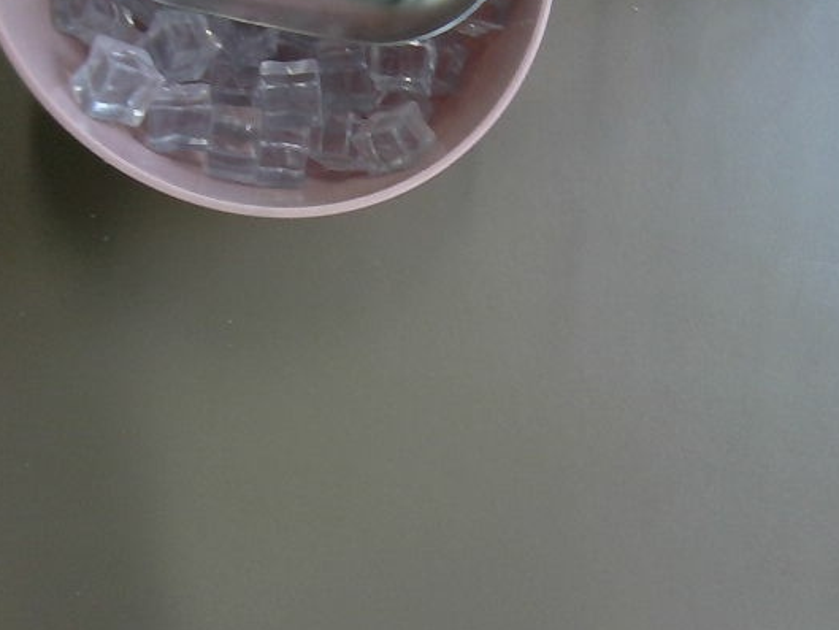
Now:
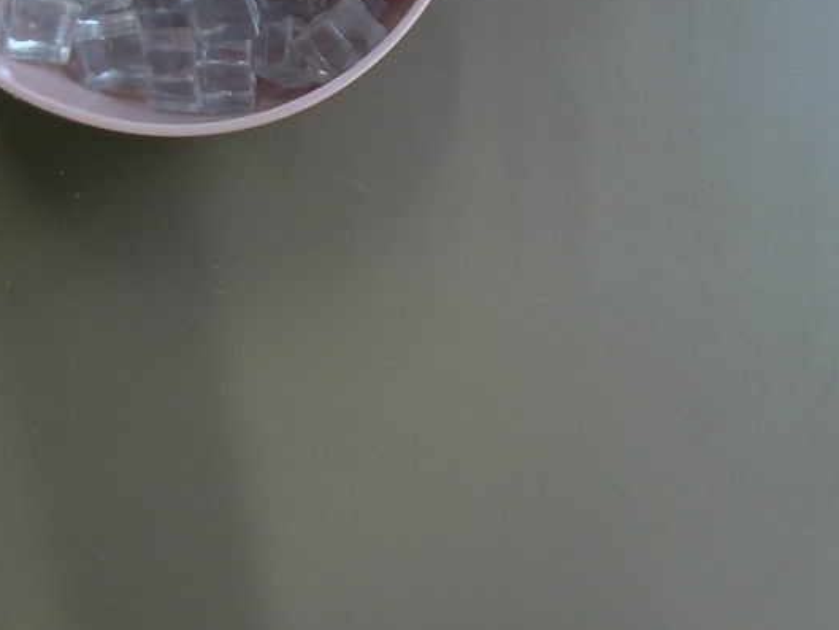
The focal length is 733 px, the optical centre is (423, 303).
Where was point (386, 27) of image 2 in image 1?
[435, 132]
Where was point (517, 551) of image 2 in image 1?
[479, 612]
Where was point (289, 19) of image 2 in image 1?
[350, 115]
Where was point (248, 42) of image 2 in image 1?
[308, 128]
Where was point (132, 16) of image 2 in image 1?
[205, 91]
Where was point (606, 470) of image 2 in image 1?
[566, 542]
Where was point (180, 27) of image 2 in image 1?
[248, 107]
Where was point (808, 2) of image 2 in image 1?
[776, 148]
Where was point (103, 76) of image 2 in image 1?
[167, 140]
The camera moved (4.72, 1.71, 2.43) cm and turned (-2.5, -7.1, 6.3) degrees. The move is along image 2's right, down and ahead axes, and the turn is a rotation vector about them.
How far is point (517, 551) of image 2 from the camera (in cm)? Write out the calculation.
In image 1: (479, 612)
Lens distortion: small
With the camera's turn undone = (479, 612) rotated by (2.5, 7.1, -6.3) degrees = (602, 568)
Disparity in x = 602 - 517 = 85 px
Pixels from centre = 602 - 423 = 179 px
Depth = (focal length * move right - pixels from centre * move ahead) / disparity = (733 * 4.72 - 179 * 2.43) / 85 = (3459.76 - 434.97) / 85 = 3024.79 / 85 = 35.6 cm
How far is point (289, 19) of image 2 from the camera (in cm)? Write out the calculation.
In image 1: (350, 115)
Lens distortion: small
With the camera's turn undone = (350, 115) rotated by (2.5, 7.1, -6.3) degrees = (419, 86)
Disparity in x = 419 - 289 = 130 px
Pixels from centre = 419 - 423 = -4 px
Depth = (focal length * move right - pixels from centre * move ahead) / disparity = (733 * 4.72 - (-4) * 2.43) / 130 = (3459.76 - (-9.72)) / 130 = 3469.48 / 130 = 26.7 cm
